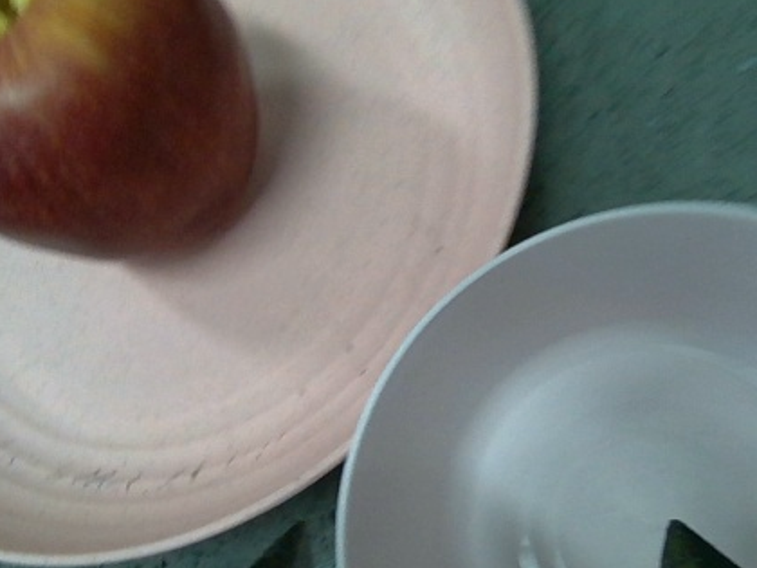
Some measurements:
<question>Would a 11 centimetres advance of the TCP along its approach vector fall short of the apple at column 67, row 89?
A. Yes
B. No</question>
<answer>B</answer>
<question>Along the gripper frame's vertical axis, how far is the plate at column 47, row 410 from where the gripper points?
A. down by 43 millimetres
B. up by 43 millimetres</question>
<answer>A</answer>
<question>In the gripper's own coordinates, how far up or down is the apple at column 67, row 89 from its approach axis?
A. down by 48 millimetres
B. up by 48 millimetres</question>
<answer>B</answer>
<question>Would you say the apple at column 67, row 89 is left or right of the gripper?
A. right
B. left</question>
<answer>B</answer>
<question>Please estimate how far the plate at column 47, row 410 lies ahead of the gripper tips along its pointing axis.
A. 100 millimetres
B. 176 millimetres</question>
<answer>A</answer>
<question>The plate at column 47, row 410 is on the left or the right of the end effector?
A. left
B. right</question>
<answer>A</answer>
